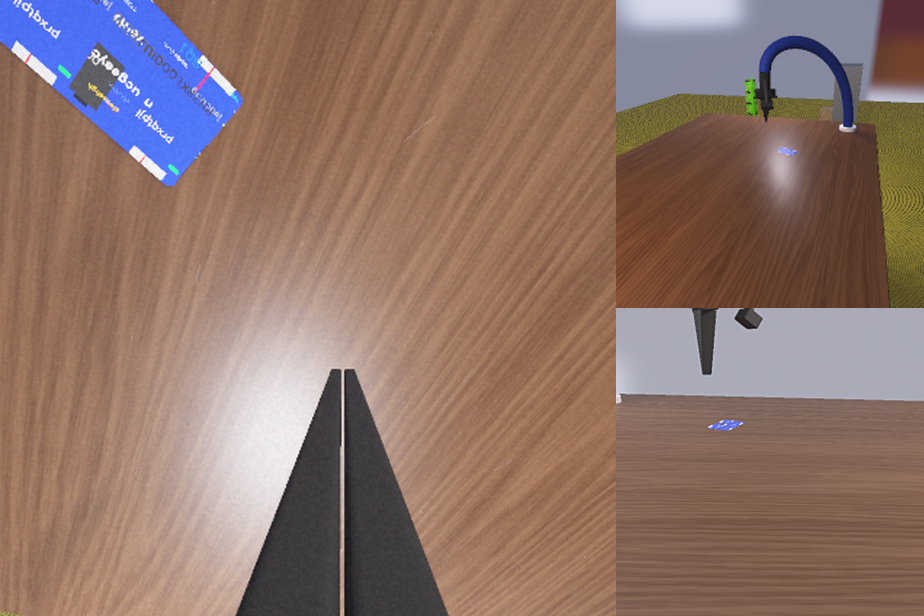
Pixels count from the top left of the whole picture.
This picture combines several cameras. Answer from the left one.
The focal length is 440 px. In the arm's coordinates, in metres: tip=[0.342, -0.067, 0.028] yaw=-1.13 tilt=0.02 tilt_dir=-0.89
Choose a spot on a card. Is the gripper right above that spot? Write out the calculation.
Card: at (121, 70)
Spot straight below the gripper: (337, 228)
Gap right in the image: about -0.089 m
Gap up in the image: about 0.066 m
Image right, in the arm's axes = (cos(yaw), sin(yaw)) = (cos(-1.13), sin(-1.13)) = (0.427, -0.904)
Image up, in the arm's axes = (-sin(yaw), cos(yaw)) = (0.904, 0.427)
Move = gap right * image right + gap up * image up = -0.089 * (0.427, -0.904) + 0.066 * (0.904, 0.427) = (0.022, 0.109) m
New position = tip + move = (0.342, -0.067) + (0.022, 0.109) = (0.364, 0.042) m
Length of the move = sqrt(0.022^2 + 0.109^2) = 0.111 m
Lined up (within 0.02 m)? 0.111 >= 0.02, so no
